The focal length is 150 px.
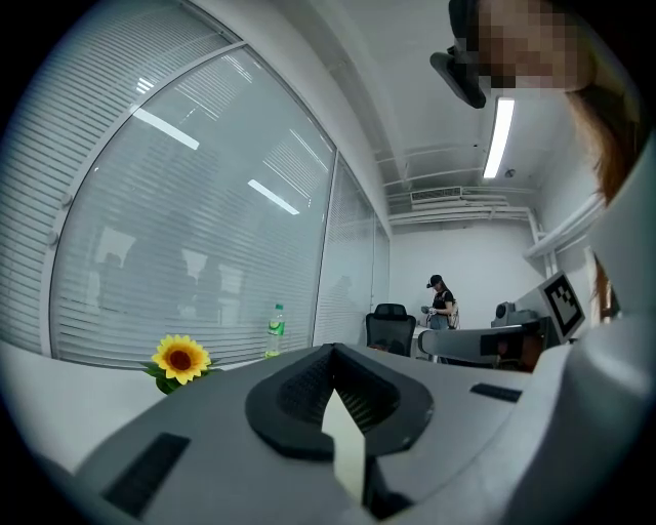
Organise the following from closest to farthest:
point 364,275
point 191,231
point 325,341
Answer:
point 191,231 < point 325,341 < point 364,275

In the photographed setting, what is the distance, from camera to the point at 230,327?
484 mm

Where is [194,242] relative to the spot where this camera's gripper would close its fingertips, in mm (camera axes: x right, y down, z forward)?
(-431, -123, 281)

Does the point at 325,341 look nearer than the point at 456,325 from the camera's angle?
Yes

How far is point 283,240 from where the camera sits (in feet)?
2.374

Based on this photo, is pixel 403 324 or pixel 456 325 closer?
pixel 403 324

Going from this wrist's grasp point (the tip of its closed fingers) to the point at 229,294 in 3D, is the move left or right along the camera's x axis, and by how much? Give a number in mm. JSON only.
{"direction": "left", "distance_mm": 368}

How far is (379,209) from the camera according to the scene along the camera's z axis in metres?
2.272

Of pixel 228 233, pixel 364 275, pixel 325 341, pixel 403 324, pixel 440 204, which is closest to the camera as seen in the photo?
pixel 228 233

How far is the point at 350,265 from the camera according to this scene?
1.328 metres

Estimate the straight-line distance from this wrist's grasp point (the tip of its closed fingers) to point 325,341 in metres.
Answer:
0.983

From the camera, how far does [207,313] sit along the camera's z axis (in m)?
0.420

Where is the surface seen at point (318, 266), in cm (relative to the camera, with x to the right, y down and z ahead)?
(-7.1, 0.8, 94.8)

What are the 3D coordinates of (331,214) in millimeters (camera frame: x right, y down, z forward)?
(13, -363, 1090)

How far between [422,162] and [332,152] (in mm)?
1974

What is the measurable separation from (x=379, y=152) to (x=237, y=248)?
2.745 m

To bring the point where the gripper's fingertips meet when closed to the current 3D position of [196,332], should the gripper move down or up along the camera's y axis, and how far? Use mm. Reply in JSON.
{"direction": "down", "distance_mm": 163}

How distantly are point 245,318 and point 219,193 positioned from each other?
47.6cm

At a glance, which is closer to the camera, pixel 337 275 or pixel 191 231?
pixel 191 231

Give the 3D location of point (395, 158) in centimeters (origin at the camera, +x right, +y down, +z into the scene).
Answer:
(103.7, -169.3, 207.1)

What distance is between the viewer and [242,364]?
18.55 inches

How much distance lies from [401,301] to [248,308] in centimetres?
265.3

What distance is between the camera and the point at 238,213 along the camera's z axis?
0.525 m

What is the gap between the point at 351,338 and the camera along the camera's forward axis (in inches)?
51.56

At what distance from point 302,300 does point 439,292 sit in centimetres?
204.4

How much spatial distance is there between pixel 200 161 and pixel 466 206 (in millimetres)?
3350

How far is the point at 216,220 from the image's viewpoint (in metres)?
0.455
